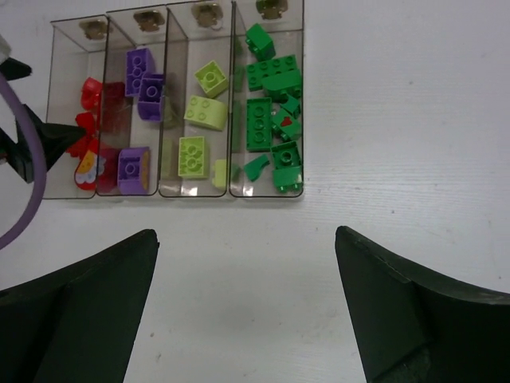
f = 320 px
Query: To center the gripper on the green lego brick at pixel 208,113, go left or right?
Result: left
Query: Forward distance along the gripper's axis, fingertips to the purple lego at pixel 133,159, in inches? Digits only.
Result: 8.2
Query: State the lateral offset of the purple lego at pixel 133,159 with respect to the gripper tips. (Unit: inches)
Result: left: 5.9
Query: If the hand keeps moving straight where it points, how far until the fingertips are level with the green lego brick at pixel 208,113, in inches? Digits only.
Result: 9.5
